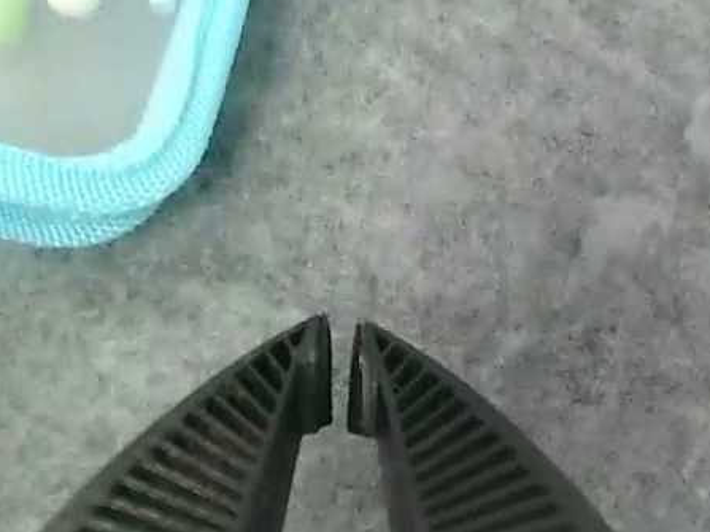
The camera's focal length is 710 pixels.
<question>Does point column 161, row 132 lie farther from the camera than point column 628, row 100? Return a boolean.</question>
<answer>false</answer>
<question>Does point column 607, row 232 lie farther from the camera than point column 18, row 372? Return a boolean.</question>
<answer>true</answer>
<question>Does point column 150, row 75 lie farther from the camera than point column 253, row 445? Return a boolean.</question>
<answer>true</answer>
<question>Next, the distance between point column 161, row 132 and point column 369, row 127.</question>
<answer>49mm</answer>
